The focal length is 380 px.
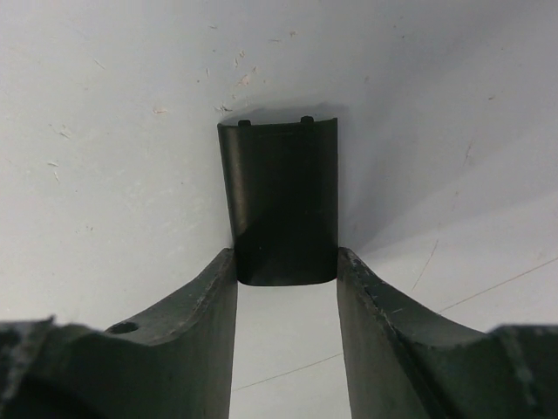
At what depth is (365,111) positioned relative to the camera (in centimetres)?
12.3

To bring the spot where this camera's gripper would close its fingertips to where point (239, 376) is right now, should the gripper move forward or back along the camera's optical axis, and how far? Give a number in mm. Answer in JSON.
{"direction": "forward", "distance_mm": 39}

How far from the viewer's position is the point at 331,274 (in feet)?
0.471

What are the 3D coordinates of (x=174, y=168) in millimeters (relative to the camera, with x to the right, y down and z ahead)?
(-37, -15, 133)

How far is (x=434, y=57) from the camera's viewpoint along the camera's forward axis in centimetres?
11.5

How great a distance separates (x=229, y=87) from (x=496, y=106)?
8.8 cm

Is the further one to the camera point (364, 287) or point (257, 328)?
point (257, 328)

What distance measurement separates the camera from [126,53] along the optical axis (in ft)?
0.377

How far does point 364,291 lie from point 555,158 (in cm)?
9.4

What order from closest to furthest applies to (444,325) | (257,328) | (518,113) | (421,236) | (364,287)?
(444,325) → (364,287) → (518,113) → (421,236) → (257,328)

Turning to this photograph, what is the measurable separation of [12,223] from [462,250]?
17.7 cm

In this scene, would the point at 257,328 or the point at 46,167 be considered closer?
the point at 46,167

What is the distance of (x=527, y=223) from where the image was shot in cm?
14.4

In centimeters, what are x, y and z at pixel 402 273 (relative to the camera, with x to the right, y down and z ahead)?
(5.2, 2.7, 15.6)

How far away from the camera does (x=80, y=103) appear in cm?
12.3

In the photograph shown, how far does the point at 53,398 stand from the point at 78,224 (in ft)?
0.409

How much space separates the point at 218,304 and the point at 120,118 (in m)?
0.074

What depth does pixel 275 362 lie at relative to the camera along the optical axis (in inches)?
7.22

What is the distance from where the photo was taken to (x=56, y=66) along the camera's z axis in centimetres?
11.7

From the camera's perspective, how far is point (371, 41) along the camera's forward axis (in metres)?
0.113

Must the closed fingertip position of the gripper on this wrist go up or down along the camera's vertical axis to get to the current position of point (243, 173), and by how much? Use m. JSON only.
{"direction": "up", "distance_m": 0.030}

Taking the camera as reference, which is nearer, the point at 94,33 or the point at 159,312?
the point at 159,312

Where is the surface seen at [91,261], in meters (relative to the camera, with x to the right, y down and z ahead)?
(-0.076, 0.021, 0.153)

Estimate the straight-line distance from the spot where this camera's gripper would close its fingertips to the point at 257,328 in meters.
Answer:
0.045

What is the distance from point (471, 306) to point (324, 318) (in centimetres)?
6.6

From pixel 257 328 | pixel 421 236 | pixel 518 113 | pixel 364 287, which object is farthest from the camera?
pixel 257 328

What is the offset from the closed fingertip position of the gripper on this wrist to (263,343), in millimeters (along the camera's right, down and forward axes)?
(-11, 45, 27)
